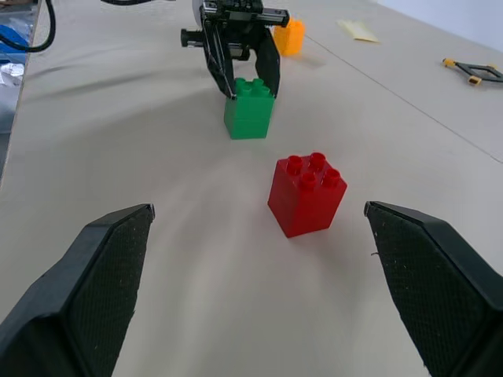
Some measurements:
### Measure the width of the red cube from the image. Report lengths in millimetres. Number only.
51

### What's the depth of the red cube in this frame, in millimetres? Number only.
177

